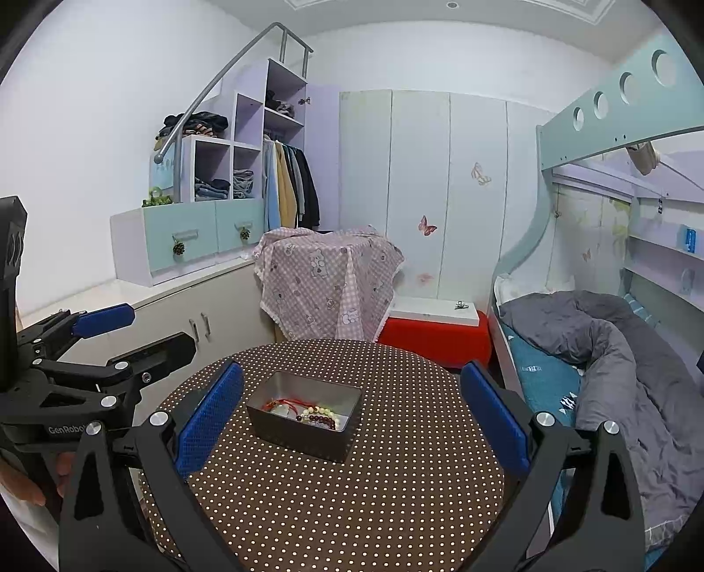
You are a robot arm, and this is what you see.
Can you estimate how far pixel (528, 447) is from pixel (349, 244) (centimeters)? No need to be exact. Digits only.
116

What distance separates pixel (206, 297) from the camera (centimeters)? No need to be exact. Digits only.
95

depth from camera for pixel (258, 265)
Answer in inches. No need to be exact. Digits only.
49

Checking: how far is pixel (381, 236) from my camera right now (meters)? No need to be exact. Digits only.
1.64

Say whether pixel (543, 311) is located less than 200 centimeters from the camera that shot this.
Yes.

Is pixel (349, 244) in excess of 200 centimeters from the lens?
No.

